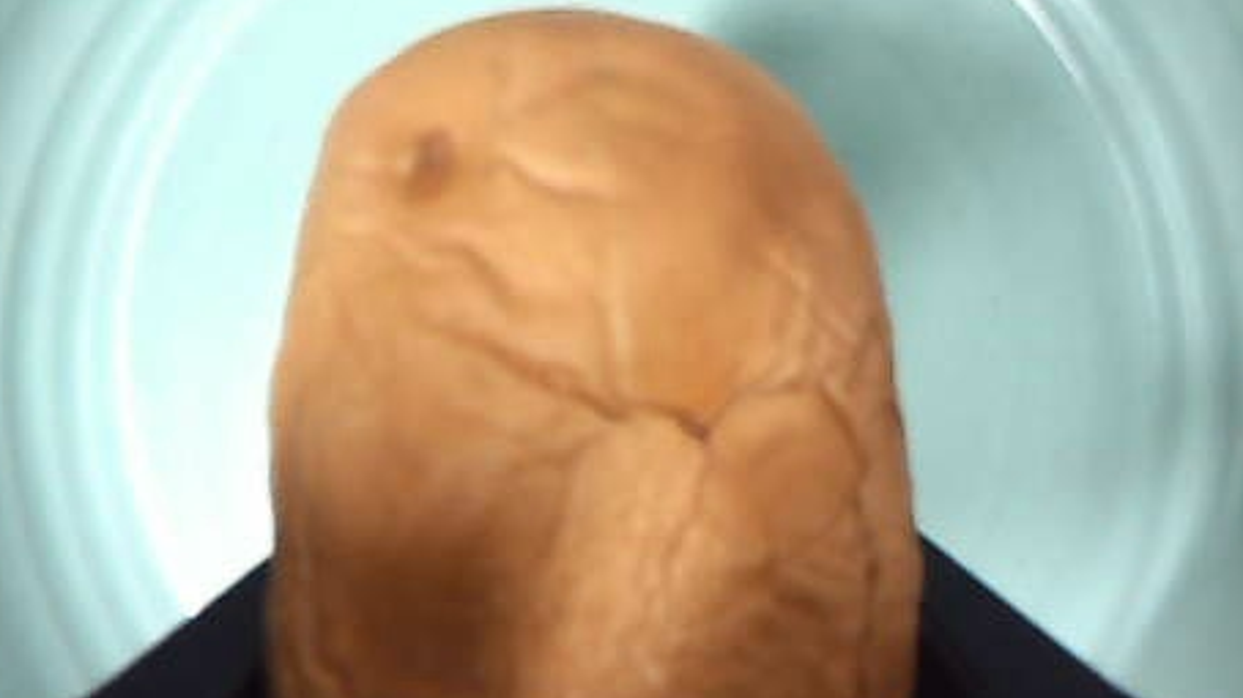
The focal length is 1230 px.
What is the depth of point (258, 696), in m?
0.091
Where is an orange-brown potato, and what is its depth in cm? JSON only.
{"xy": [592, 606], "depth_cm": 7.7}
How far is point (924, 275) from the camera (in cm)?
16.1
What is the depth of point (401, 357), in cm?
8.4
